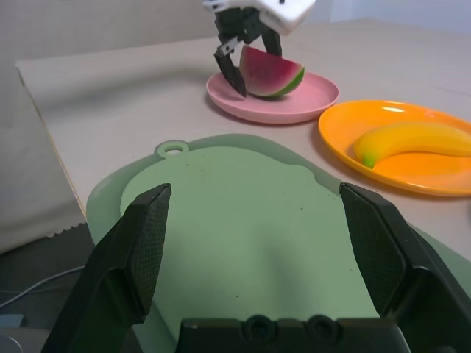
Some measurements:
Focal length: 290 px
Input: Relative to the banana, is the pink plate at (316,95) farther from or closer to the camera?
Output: Farther.
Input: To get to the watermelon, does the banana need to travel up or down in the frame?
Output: Up.
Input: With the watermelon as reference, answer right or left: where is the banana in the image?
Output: Right.
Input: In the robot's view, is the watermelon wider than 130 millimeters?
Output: No.
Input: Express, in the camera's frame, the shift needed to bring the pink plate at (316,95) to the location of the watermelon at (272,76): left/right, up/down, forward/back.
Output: Left by 68 millimeters, up by 20 millimeters and back by 22 millimeters.
